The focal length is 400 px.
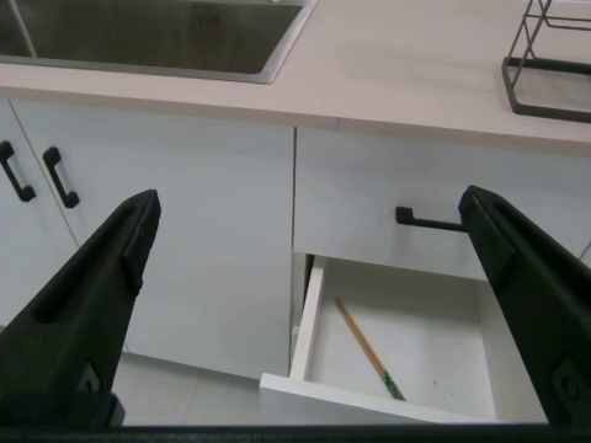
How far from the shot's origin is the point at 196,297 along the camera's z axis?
2.361 ft

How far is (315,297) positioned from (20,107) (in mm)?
480

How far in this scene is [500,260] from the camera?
11.0cm

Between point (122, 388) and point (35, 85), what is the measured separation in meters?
0.741

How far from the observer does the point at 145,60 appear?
0.892 metres

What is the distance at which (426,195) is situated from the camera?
0.502 m

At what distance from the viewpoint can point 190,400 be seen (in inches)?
36.50

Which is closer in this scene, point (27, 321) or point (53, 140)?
point (27, 321)

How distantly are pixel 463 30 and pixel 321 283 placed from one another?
0.493 m

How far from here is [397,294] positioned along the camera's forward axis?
76.1 cm

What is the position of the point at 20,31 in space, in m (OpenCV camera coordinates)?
(-0.618, -0.427, 0.885)

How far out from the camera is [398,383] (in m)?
0.641

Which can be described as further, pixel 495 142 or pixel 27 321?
pixel 495 142

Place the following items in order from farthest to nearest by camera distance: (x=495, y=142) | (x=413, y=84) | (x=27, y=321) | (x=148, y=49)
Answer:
(x=148, y=49), (x=413, y=84), (x=495, y=142), (x=27, y=321)

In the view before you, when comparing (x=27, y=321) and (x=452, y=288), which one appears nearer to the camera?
(x=27, y=321)

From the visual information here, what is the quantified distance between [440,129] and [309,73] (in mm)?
198

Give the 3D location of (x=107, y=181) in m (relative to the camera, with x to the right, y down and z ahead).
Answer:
(-0.275, -0.058, 0.579)

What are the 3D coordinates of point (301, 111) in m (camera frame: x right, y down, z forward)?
(0.005, -0.121, 0.446)

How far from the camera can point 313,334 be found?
0.585m

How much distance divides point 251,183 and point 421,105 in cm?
23.0

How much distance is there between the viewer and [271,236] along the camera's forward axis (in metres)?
0.591

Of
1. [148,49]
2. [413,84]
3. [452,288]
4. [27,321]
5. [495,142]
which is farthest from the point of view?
[148,49]

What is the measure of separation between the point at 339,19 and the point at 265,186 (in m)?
0.421
